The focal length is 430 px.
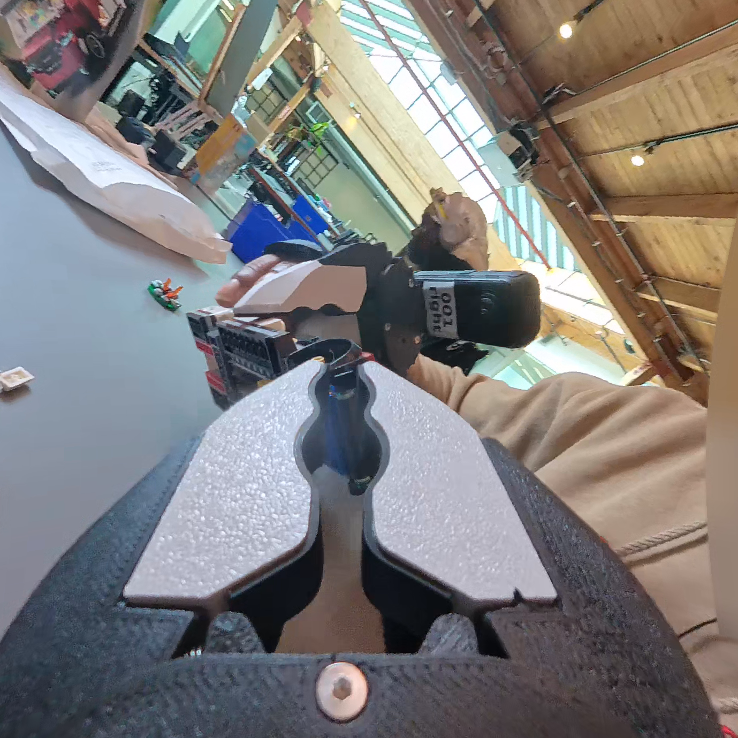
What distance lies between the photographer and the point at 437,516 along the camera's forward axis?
0.08m

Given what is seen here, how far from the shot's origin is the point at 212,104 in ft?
3.58

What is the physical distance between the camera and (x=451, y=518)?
0.08 meters

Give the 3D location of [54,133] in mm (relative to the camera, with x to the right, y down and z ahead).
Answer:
(-295, -217, 401)

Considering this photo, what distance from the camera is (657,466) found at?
0.35m

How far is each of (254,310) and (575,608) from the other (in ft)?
0.58

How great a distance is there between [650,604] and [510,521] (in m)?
0.02

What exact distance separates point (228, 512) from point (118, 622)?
23 millimetres

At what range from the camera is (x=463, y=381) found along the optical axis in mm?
515

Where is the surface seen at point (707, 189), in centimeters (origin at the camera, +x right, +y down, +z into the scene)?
(293.4, -152.9, 407.4)

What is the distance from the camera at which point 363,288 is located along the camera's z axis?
0.26 m

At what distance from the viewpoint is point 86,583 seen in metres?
0.06

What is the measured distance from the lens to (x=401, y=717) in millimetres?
45

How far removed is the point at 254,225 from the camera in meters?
0.88

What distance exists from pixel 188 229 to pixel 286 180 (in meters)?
4.23

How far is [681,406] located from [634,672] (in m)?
0.41

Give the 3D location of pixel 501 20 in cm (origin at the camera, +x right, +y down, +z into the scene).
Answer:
(130.1, -344.1, 465.5)
